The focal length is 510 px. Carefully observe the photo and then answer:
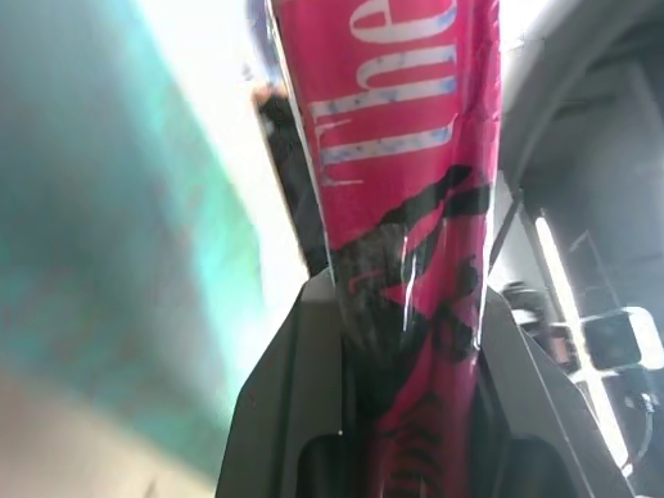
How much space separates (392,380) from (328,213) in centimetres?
2.2

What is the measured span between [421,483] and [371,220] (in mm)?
35

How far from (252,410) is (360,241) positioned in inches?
0.95

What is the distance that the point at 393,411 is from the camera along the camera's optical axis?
6.3cm

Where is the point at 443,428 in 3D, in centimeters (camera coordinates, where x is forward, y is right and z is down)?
(6.3, 1.4, 2.2)

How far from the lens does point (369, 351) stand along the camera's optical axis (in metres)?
0.06

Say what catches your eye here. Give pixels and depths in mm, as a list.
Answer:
- book (398, 130): 56 mm

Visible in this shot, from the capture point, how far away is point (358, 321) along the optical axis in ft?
0.20

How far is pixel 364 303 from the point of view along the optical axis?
0.06 meters

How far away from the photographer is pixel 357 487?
0.217ft

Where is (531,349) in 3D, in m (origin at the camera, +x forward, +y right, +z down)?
(0.067, 0.026, 0.013)

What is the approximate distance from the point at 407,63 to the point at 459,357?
1.36 inches

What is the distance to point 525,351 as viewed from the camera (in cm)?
6.6

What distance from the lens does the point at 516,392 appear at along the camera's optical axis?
6.1cm

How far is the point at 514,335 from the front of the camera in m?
0.07
